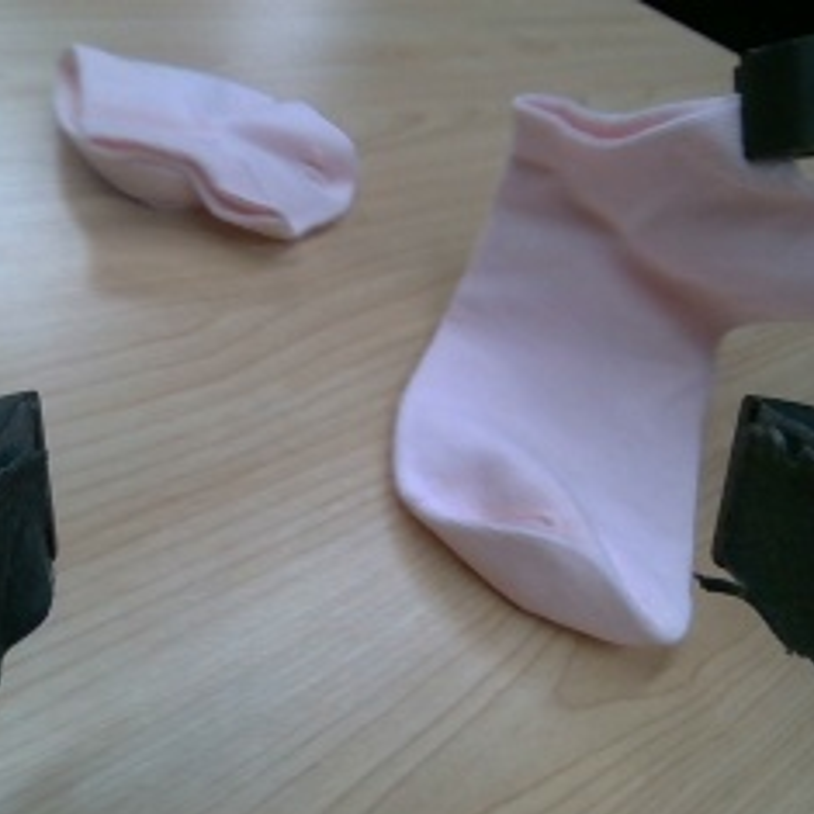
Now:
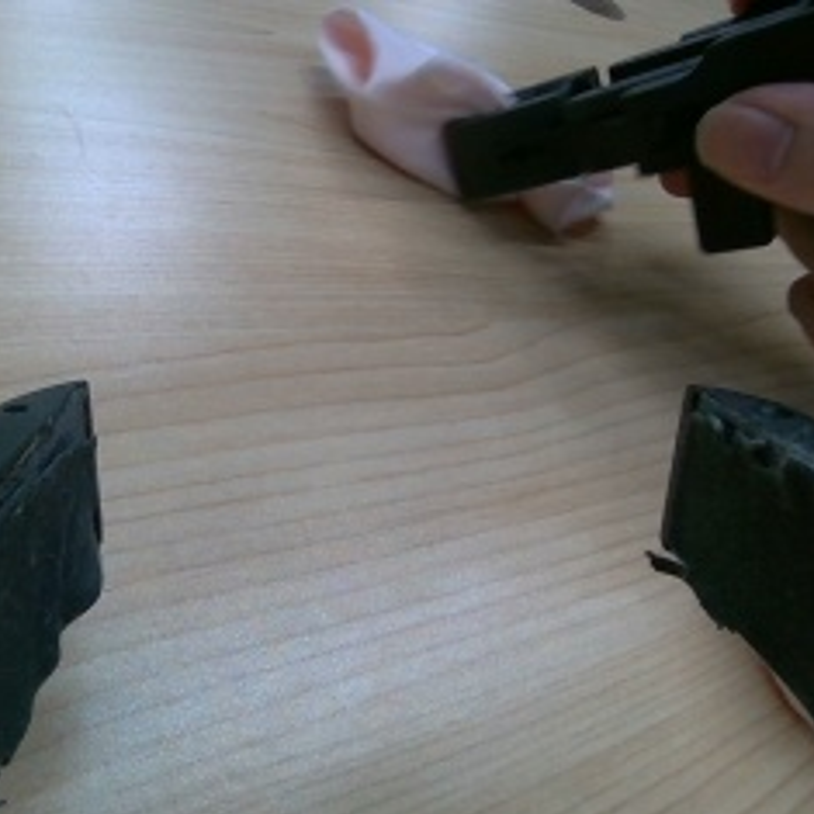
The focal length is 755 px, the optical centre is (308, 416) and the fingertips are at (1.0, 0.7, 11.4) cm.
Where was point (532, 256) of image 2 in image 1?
[246, 255]
